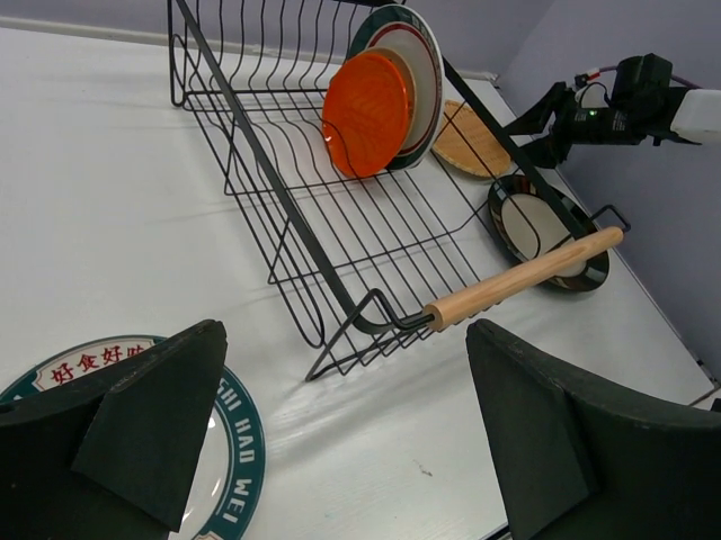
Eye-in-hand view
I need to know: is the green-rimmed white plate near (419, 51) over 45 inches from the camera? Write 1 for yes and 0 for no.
0
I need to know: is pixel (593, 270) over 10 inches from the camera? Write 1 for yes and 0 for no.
1
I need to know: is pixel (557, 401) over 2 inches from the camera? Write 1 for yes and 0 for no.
1
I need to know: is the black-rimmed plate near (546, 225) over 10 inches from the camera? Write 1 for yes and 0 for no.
1
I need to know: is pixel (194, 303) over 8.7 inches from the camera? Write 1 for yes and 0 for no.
1
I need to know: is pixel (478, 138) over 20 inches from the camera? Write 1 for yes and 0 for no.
1
